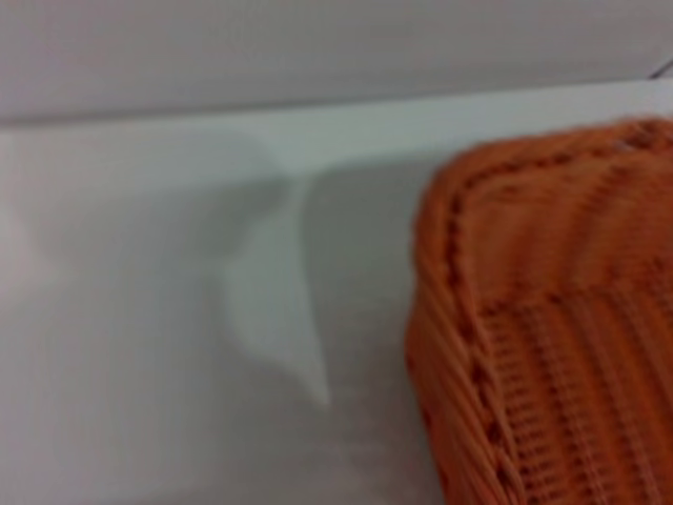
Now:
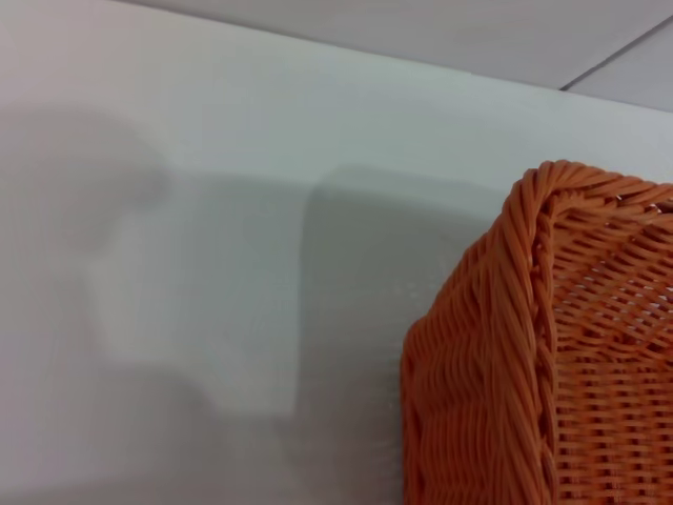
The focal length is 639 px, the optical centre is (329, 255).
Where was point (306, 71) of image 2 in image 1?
[357, 119]
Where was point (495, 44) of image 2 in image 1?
[560, 47]
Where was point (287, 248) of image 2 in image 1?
[362, 312]
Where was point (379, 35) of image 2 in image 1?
[427, 68]
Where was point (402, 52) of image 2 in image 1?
[456, 76]
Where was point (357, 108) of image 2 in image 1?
[416, 146]
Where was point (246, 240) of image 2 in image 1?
[319, 311]
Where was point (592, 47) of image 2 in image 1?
out of view
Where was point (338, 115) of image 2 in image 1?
[397, 158]
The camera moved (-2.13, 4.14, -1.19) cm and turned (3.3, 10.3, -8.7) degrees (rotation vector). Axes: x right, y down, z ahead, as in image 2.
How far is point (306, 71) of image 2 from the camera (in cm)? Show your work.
In image 1: (357, 119)
Lens distortion: small
With the camera's turn undone = (357, 119) rotated by (-3.3, -10.3, 8.7) degrees = (260, 153)
Disparity in y = 153 - 71 = 82 px
Pixels from centre = 153 - 255 = -102 px
Depth = (focal length · move down - pixels from centre · move ahead) / disparity = (639 · 4.14 - (-102) · (-1.19)) / 82 = (2645.46 - 121.38) / 82 = 2524.08 / 82 = 30.8 cm
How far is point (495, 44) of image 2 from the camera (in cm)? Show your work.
In image 1: (560, 47)
Lens distortion: small
With the camera's turn undone = (560, 47) rotated by (-3.3, -10.3, 8.7) degrees = (458, 122)
Disparity in y = 122 - 44 = 78 px
Pixels from centre = 122 - 255 = -133 px
Depth = (focal length · move down - pixels from centre · move ahead) / disparity = (639 · 4.14 - (-133) · (-1.19)) / 78 = (2645.46 - 158.27) / 78 = 2487.19 / 78 = 31.9 cm
